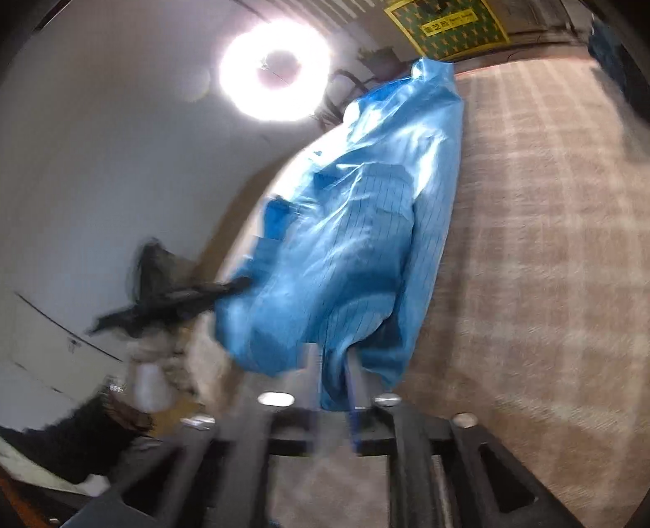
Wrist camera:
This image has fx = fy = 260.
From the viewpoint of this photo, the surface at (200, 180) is 2.16 meters away.
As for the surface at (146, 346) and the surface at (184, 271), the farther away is the surface at (184, 271).
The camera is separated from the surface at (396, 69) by 0.78 meters.
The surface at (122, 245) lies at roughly 1.79 meters from the camera.
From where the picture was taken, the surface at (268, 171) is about 2.37 meters away.
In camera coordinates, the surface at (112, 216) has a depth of 1.69 meters.
